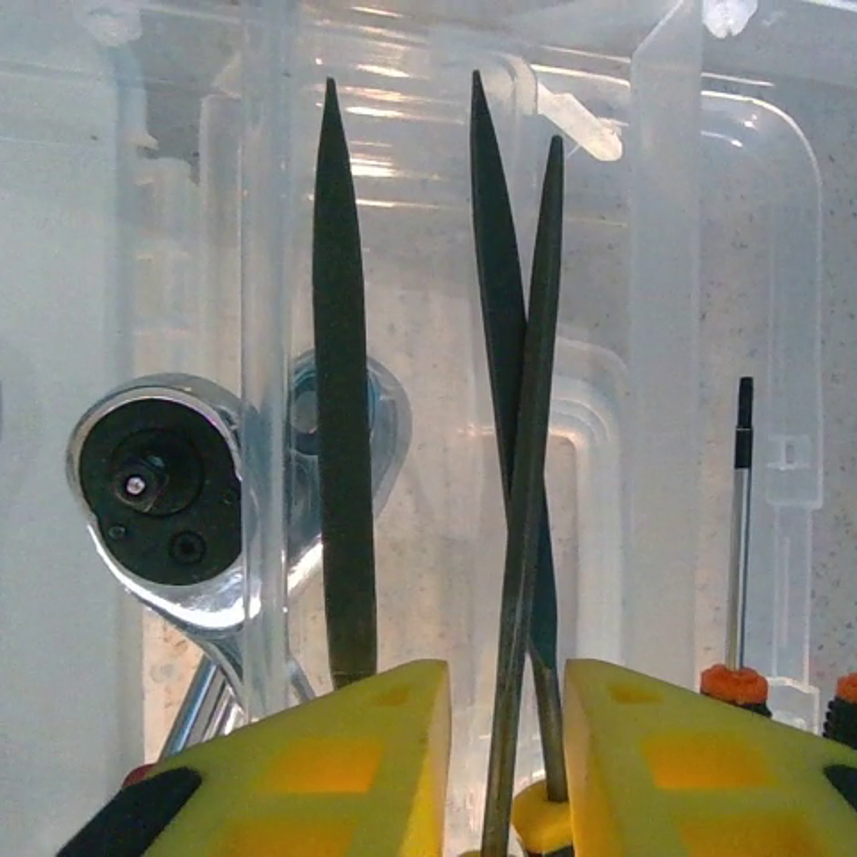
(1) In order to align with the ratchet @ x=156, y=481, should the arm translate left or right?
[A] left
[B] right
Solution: A
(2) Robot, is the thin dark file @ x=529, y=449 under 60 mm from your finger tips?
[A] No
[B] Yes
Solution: B
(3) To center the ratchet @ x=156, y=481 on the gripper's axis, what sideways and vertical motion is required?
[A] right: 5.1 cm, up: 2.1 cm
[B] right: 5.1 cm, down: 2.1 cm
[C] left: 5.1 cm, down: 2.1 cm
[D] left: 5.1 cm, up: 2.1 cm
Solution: D
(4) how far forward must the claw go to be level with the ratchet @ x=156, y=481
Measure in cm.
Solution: 2.0 cm.
